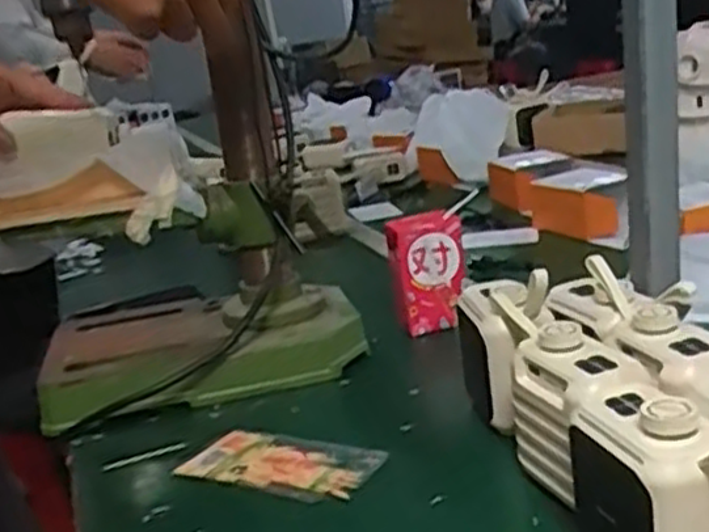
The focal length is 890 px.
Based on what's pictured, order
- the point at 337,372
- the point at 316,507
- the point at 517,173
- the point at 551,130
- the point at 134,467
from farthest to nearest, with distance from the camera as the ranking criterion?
the point at 551,130 > the point at 517,173 > the point at 337,372 > the point at 134,467 > the point at 316,507

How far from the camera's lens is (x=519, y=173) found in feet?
4.114

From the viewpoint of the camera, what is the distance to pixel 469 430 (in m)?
0.651

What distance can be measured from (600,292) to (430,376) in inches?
8.48

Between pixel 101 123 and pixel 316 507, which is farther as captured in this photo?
pixel 101 123

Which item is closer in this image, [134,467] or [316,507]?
[316,507]

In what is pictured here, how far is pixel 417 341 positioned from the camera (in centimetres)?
85.3

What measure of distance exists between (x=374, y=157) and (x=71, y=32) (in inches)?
34.45

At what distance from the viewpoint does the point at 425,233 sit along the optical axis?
2.730 feet

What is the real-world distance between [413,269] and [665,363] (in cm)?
35.1

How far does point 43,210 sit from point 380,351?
324 mm

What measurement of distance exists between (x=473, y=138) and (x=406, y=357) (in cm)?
86.2

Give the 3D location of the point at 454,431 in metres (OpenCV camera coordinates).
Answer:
(0.073, 0.122, 0.653)

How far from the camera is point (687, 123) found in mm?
1290

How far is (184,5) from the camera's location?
0.648 m

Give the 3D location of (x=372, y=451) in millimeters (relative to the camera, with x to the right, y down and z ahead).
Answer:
(13, 130, 627)

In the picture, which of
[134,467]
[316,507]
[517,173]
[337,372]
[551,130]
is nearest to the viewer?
[316,507]

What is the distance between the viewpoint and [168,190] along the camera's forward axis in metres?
0.723

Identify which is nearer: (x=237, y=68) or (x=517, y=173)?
(x=237, y=68)

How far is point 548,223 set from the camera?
1.216 meters

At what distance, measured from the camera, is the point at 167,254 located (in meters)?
1.287

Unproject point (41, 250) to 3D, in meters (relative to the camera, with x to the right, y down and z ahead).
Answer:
(-0.264, -0.013, 0.764)

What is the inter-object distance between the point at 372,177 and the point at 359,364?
803 millimetres
